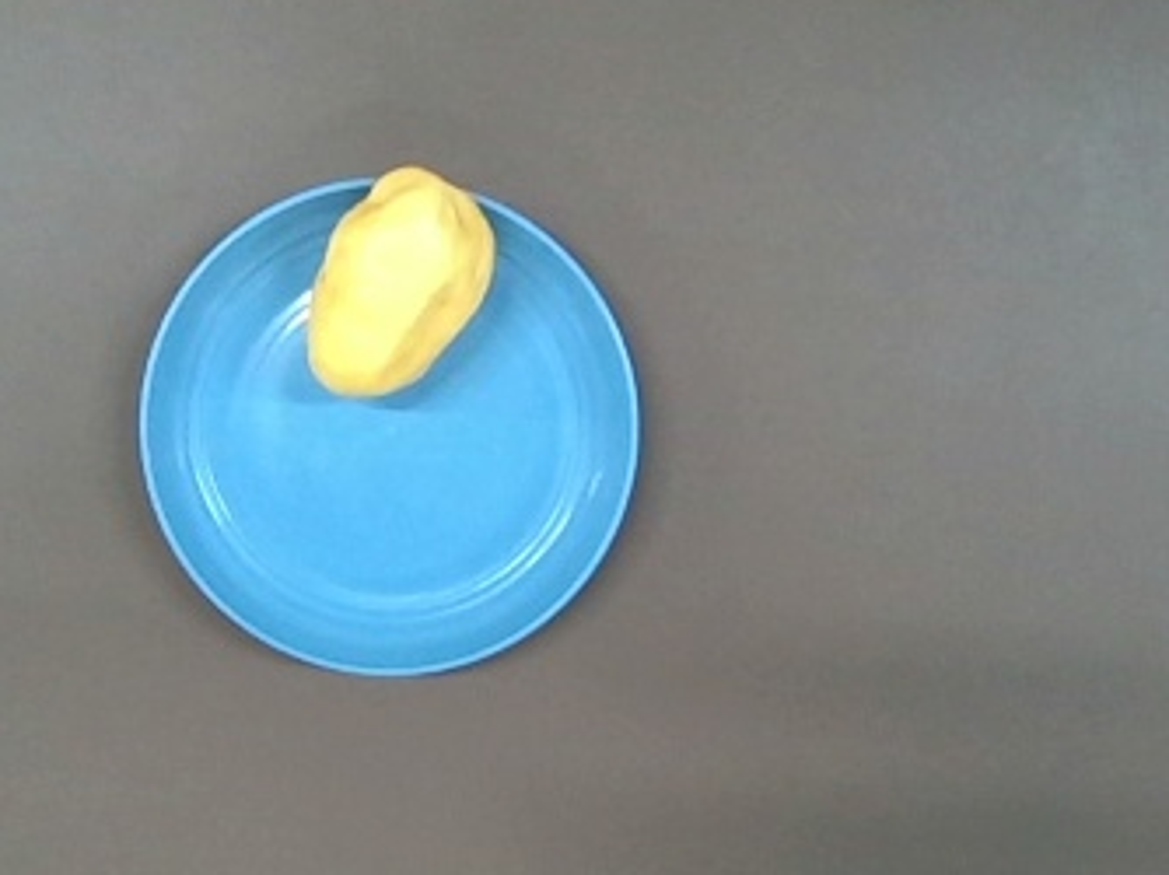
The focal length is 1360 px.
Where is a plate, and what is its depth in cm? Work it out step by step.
Pixel: (407, 530)
Opposite edges: (145, 393), (633, 467)
Apparent span = sqrt((633 - 145)^2 + (467 - 393)^2) = 494 px
Actual span ≈ 20.0 cm
Depth = focal length * actual span / apparent span = 1360 * 20.0 / 494 = 55.1 cm
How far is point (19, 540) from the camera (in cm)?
57.4
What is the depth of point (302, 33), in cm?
54.8
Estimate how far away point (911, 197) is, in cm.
55.5
